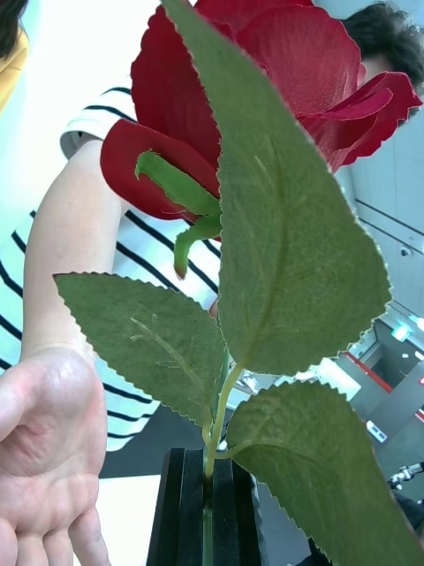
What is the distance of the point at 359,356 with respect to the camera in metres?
5.103

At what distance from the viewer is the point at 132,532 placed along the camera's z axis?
0.626 metres

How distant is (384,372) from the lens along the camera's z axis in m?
4.993

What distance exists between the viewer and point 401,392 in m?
4.818

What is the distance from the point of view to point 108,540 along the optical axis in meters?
0.571

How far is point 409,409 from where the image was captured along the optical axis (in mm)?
4737

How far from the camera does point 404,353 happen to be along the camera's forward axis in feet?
16.549

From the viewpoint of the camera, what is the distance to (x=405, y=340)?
5.086 meters

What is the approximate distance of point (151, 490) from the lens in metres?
0.769
